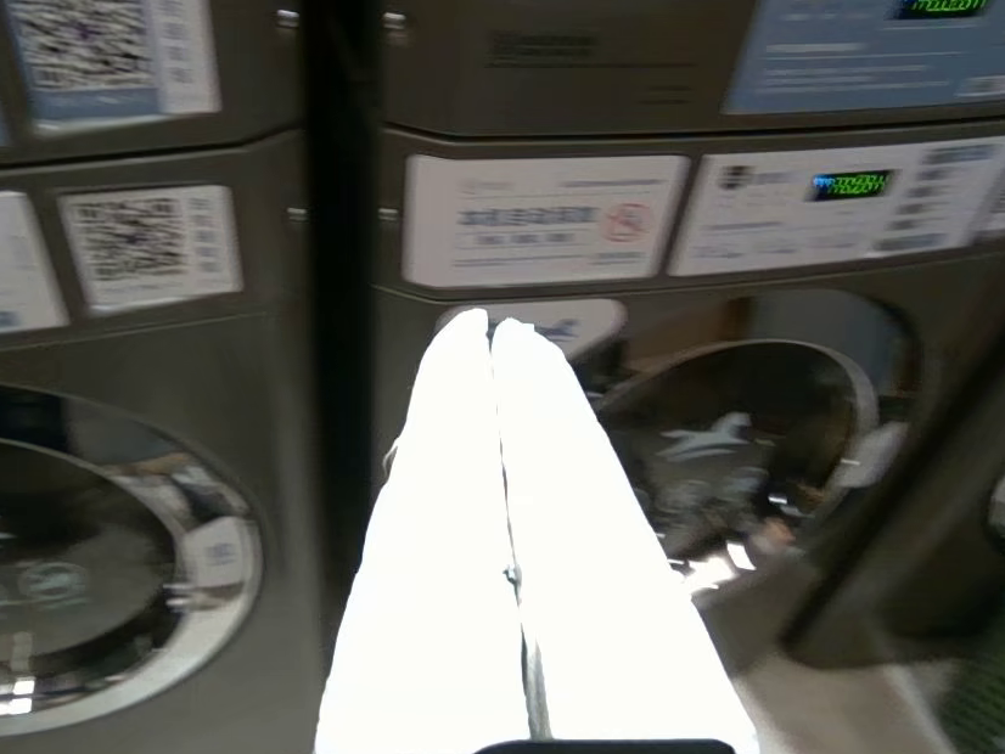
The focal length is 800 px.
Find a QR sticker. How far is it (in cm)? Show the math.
Position in the image: (78, 10)
Edges: (20, 34), (147, 27)
Span in the image = √((147 − 20)² + (34 − 27)²) = 127 px
Physical span ≈ 6.6 cm
Distance = focal length × physical span / span in the image = 800 × 6.6 / 127 = 41.6 cm
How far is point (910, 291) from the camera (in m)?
0.705
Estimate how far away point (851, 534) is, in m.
1.063
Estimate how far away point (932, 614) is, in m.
1.232
